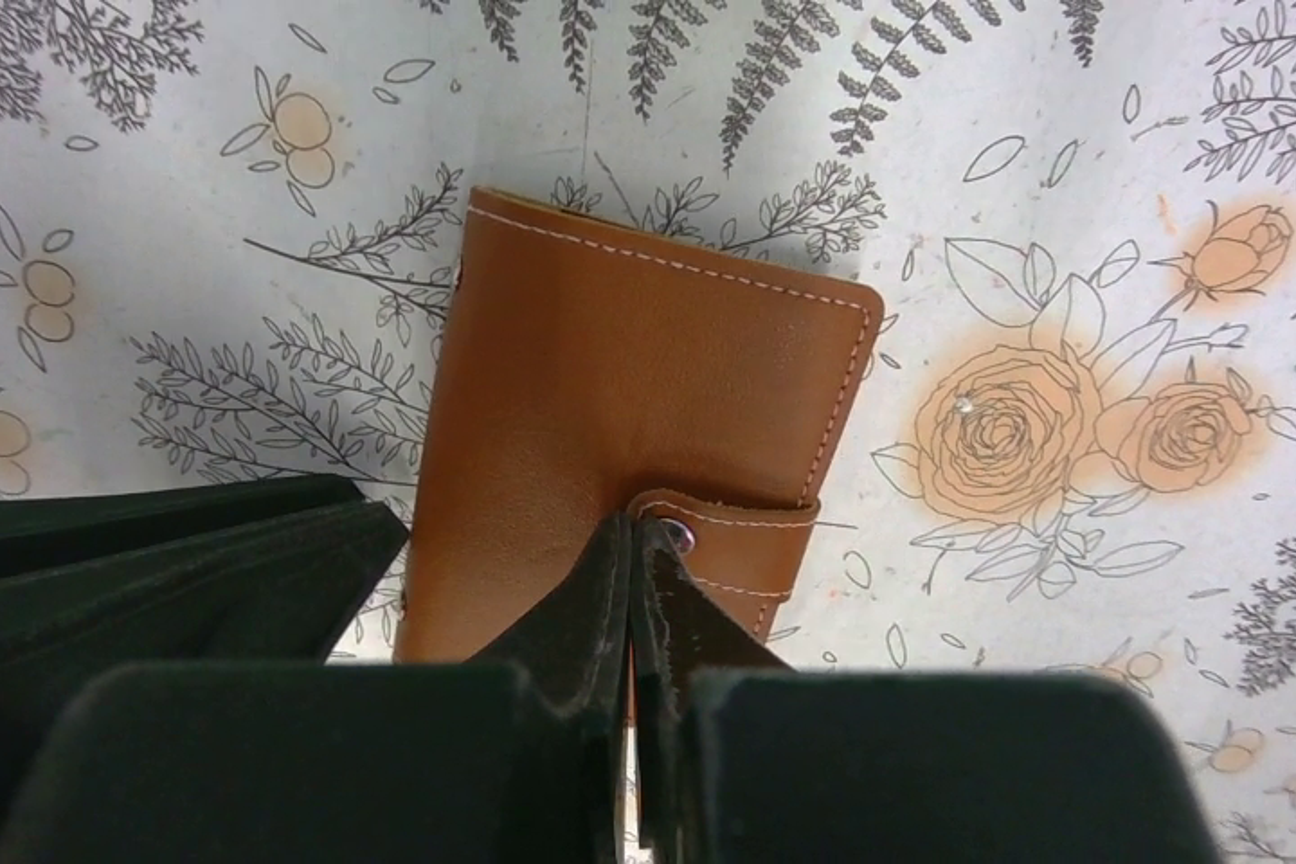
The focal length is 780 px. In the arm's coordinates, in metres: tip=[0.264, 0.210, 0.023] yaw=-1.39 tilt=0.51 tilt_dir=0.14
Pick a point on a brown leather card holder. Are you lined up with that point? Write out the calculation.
Brown leather card holder: at (654, 359)
Where the gripper would land: (632, 488)
Offset right in the image ≈ 0.004 m
Offset up in the image ≈ 0.034 m
Image right, in the arm's axes = (cos(yaw), sin(yaw)) = (cos(-1.39), sin(-1.39)) = (0.180, -0.984)
Image up, in the arm's axes = (-sin(yaw), cos(yaw)) = (0.984, 0.180)
Move = offset right * image right + offset up * image up = 0.004 * (0.180, -0.984) + 0.034 * (0.984, 0.180) = (0.034, 0.002) m
Target = tip + move = (0.264, 0.210) + (0.034, 0.002) = (0.298, 0.212) m
Distance to move = sqrt(0.034^2 + 0.002^2) = 0.034 m
Lined up (within 0.02 m)? 0.034 >= 0.02, so no
